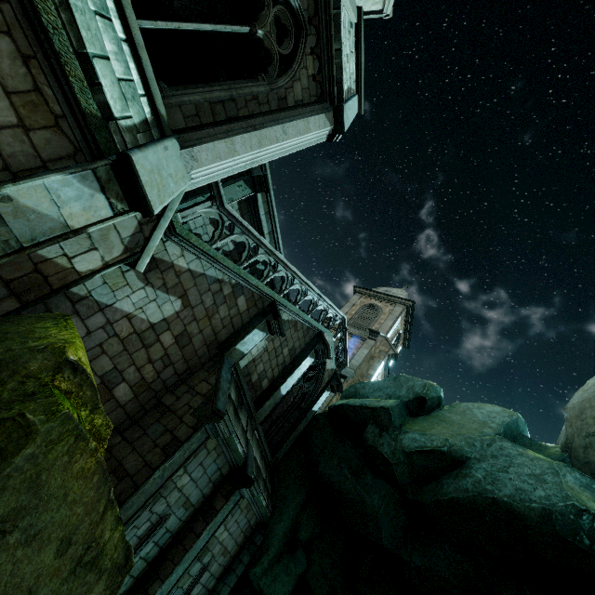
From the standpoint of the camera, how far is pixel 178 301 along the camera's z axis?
22.8ft

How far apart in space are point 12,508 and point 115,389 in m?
4.85

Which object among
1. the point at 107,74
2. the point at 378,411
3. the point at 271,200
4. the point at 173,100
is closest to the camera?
the point at 107,74

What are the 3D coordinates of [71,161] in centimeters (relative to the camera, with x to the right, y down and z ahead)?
(-277, -167, 364)

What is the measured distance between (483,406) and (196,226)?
11.4 meters

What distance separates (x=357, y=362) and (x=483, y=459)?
12504mm

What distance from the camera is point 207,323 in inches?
309

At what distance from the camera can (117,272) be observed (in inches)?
225

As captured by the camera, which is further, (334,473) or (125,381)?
(334,473)

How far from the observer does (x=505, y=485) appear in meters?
7.27

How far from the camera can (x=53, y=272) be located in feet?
14.2

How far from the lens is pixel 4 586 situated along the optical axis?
183 cm

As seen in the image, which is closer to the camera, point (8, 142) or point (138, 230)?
point (8, 142)

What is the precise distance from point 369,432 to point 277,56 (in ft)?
36.7

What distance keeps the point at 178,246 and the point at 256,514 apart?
9.70 m

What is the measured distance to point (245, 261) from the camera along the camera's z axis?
8234 millimetres

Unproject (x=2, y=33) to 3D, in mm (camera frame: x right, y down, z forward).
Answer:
(-2934, -2620, 2957)

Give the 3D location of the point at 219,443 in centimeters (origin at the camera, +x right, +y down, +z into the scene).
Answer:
(-206, 388, 789)

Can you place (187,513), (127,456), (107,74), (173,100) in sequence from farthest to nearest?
1. (187,513)
2. (127,456)
3. (173,100)
4. (107,74)

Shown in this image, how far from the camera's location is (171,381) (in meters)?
7.41

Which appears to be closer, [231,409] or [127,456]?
[127,456]

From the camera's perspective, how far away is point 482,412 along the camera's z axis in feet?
32.2

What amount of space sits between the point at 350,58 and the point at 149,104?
392 inches
